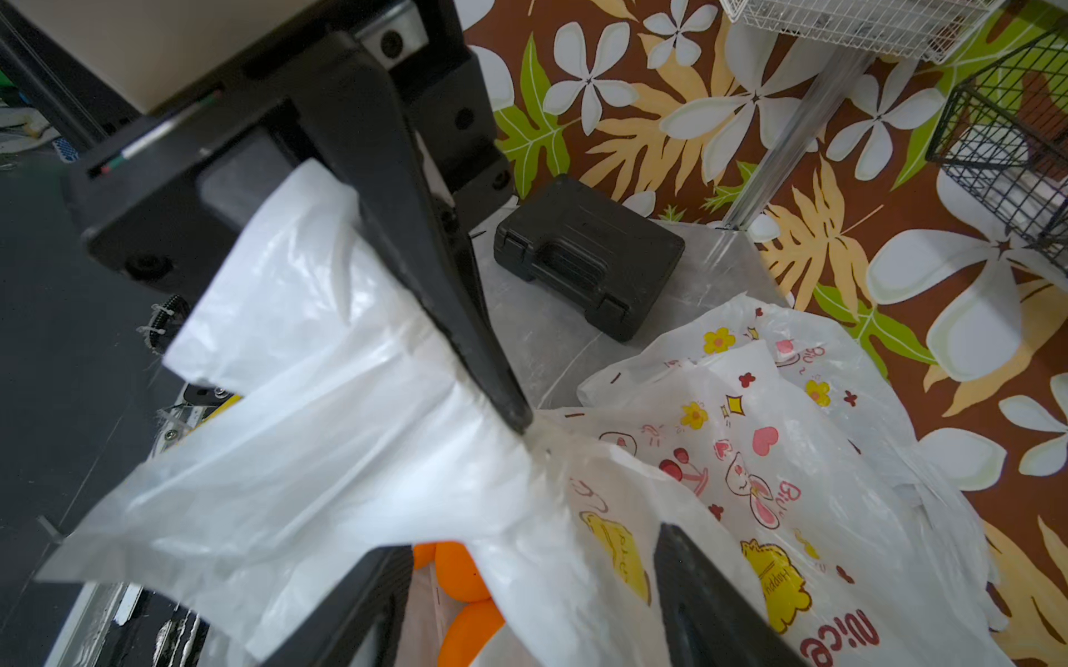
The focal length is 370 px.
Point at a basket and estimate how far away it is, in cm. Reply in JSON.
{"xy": [910, 29], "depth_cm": 38.1}
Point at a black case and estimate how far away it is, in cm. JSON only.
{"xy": [576, 242], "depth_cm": 51.8}
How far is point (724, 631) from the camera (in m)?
0.06
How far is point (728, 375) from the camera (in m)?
0.43
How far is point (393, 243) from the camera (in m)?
0.08
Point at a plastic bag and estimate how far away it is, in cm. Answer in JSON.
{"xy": [365, 452], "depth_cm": 8.0}
